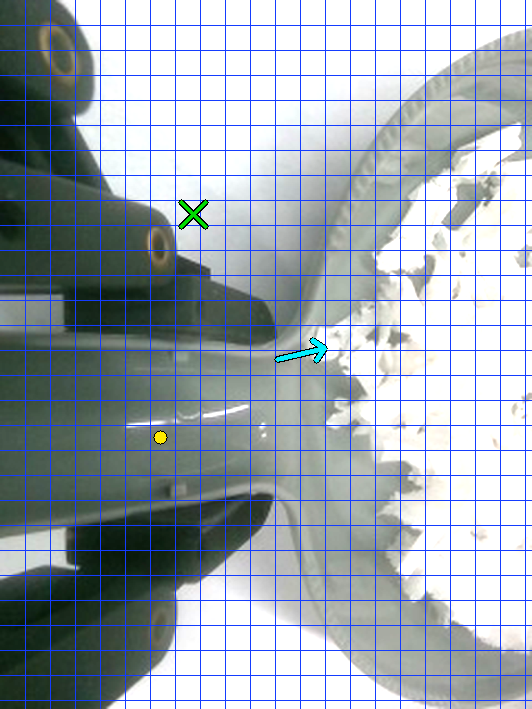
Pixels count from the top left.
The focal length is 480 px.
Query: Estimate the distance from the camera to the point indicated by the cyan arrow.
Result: 11.8 cm
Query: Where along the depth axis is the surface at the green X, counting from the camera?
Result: 11.6 cm
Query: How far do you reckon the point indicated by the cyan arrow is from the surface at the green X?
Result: 4.5 cm
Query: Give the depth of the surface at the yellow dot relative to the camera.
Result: 8.0 cm
